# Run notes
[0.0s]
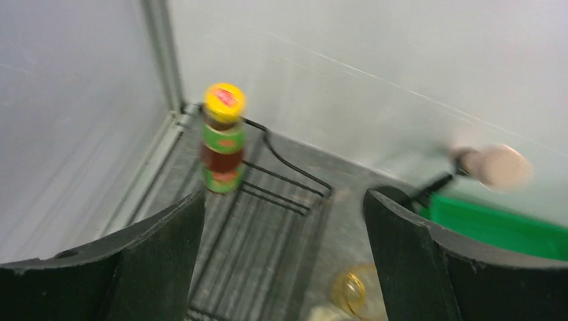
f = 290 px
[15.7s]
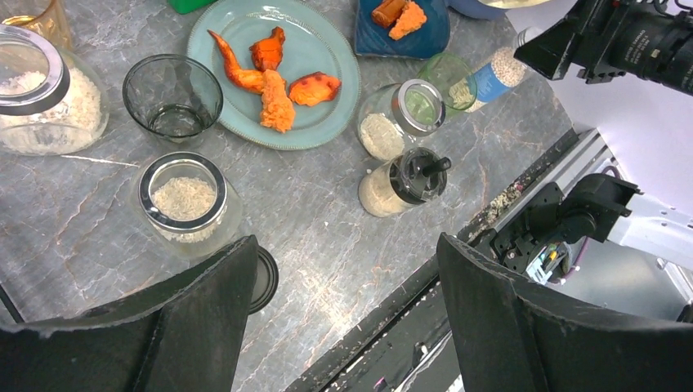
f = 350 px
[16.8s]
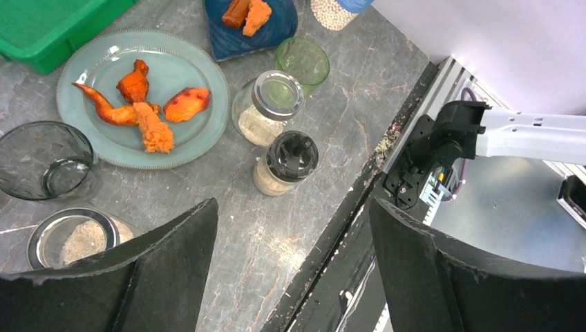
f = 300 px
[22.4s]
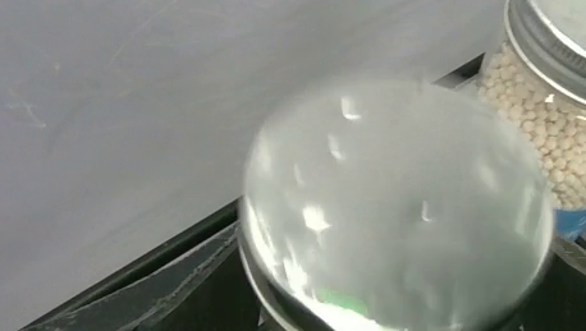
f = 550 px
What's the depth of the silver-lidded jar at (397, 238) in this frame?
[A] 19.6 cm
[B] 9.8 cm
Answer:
B
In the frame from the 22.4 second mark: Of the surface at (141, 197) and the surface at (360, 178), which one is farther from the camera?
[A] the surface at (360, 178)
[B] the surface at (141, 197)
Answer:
B
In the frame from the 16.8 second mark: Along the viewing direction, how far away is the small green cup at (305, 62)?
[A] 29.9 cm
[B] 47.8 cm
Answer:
B
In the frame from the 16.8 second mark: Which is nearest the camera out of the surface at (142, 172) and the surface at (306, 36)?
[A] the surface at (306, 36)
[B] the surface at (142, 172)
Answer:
B
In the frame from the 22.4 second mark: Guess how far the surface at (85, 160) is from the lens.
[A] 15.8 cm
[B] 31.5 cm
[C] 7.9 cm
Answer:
B
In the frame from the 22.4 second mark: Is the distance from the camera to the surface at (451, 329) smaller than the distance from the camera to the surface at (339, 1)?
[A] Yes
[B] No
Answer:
A
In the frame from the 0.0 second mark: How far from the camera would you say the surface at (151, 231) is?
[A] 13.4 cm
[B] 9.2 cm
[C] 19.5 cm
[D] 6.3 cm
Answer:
B
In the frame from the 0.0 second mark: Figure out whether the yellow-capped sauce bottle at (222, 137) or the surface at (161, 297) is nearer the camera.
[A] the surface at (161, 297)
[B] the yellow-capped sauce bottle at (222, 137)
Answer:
A
